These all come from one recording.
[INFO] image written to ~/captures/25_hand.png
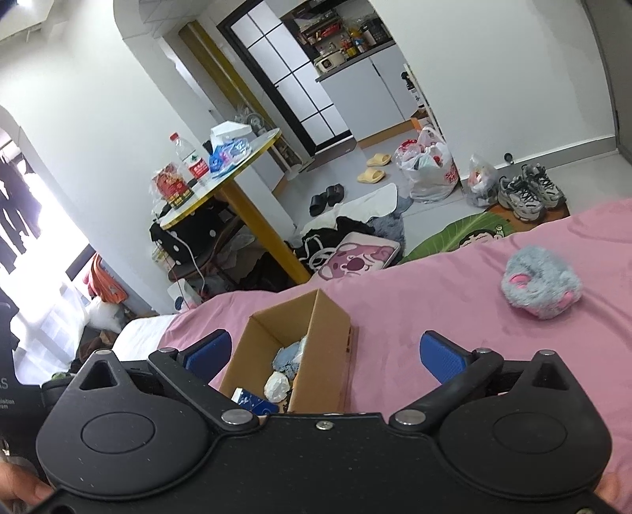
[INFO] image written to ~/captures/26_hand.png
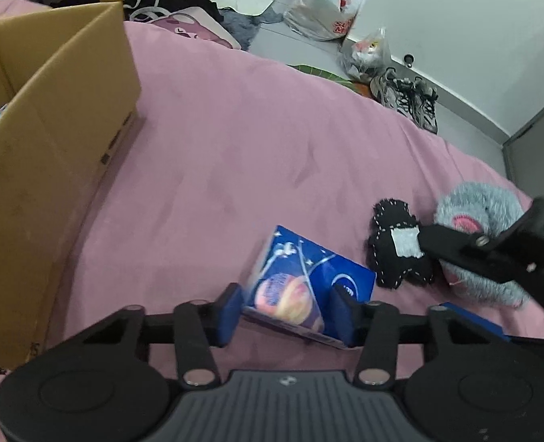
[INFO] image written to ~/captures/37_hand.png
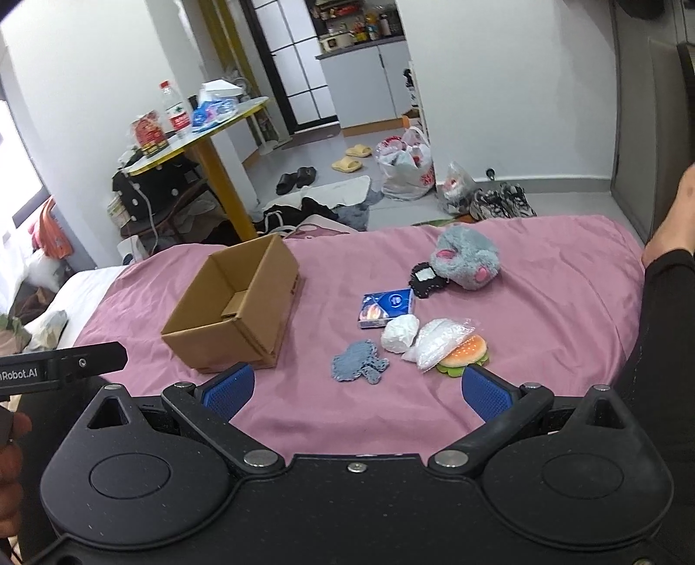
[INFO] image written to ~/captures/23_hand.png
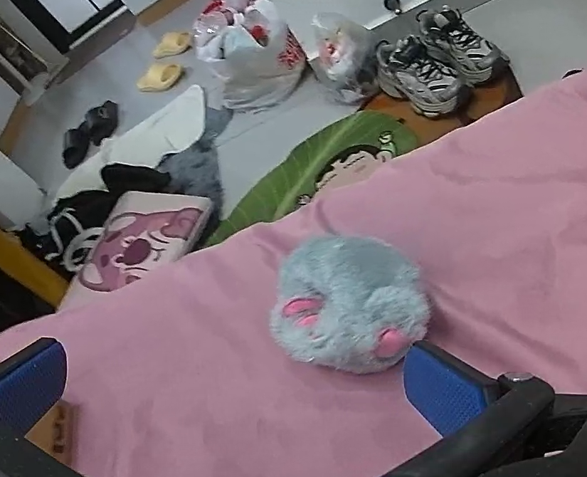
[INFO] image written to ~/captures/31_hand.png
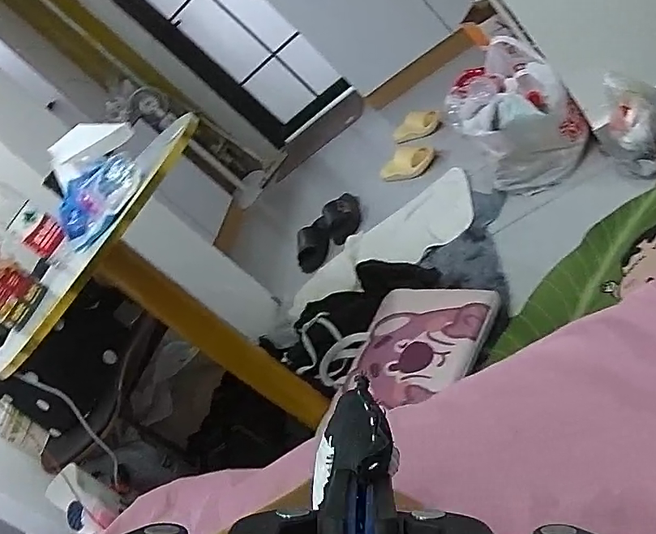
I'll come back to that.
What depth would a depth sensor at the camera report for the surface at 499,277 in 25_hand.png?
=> Approximately 349 millimeters
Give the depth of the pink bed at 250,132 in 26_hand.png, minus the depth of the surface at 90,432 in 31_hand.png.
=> -1059 millimeters
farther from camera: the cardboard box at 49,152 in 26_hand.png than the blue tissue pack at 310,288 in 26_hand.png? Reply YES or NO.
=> NO
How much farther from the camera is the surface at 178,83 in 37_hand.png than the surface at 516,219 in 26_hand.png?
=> 1063 millimeters
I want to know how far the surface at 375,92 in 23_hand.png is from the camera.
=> Approximately 1173 millimeters
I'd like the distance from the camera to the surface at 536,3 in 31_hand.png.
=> Approximately 1094 millimeters
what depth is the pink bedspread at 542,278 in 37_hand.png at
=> Approximately 386 millimeters
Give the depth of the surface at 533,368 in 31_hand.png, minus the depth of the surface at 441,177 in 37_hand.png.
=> -976 millimeters
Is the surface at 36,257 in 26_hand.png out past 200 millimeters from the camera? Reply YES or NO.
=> NO
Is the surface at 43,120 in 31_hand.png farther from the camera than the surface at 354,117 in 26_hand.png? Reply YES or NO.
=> YES
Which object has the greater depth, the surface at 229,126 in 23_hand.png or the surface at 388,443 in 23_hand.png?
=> The surface at 229,126 in 23_hand.png
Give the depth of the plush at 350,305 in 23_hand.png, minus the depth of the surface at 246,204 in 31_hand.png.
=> -2707 millimeters
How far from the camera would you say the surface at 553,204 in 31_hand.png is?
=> Approximately 1261 millimeters
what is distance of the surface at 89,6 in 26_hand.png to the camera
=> Approximately 118 millimeters
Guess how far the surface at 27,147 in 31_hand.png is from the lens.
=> Approximately 1475 millimeters
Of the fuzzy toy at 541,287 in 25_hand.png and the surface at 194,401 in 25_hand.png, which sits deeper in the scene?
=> The fuzzy toy at 541,287 in 25_hand.png
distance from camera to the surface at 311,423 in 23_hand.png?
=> Approximately 313 millimeters
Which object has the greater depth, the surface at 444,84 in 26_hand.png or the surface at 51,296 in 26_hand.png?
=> The surface at 444,84 in 26_hand.png
